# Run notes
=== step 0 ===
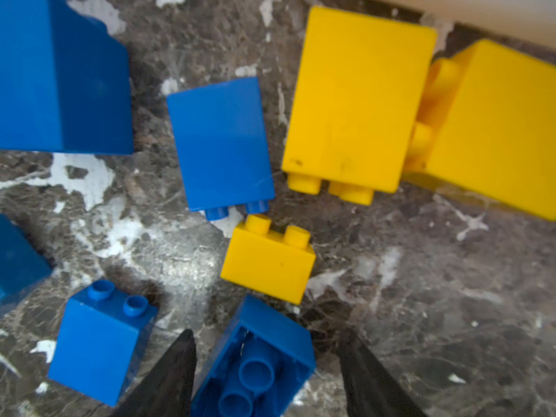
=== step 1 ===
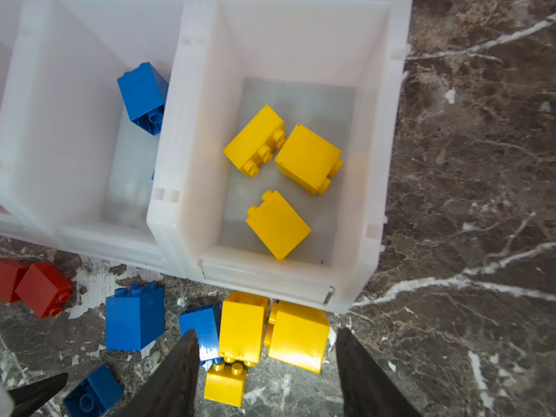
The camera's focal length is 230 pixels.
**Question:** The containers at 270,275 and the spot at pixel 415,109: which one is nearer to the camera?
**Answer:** containers at 270,275

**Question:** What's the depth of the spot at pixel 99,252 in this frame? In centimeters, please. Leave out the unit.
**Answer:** 18.1

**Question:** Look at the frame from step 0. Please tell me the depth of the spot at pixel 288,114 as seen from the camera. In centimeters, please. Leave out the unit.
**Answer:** 9.2

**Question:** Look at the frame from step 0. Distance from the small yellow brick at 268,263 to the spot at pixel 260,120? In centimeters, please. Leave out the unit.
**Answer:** 4.7

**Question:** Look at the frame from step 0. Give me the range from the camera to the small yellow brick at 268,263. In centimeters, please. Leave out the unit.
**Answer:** 8.6

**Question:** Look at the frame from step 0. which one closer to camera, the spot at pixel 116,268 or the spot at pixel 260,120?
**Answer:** spot at pixel 260,120

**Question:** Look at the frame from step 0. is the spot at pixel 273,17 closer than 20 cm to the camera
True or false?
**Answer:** true

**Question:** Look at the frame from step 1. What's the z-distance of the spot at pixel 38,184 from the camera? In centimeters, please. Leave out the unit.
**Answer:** 16.0

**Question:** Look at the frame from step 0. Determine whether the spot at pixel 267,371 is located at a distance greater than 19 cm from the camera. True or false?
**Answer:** false

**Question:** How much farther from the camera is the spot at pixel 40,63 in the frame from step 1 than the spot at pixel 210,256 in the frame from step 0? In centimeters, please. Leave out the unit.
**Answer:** 4.8

